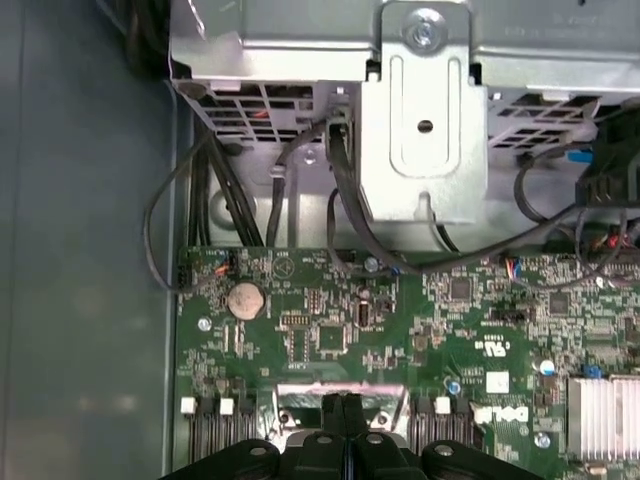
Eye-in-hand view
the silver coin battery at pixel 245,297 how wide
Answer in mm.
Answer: 21 mm or so.
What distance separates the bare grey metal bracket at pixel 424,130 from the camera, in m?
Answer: Somewhere near 0.149 m.
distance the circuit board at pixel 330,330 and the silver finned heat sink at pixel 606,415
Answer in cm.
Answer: 16.2 cm
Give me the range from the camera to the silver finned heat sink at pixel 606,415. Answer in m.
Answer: That's 0.220 m.
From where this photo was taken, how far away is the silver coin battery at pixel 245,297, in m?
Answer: Its depth is about 0.221 m.
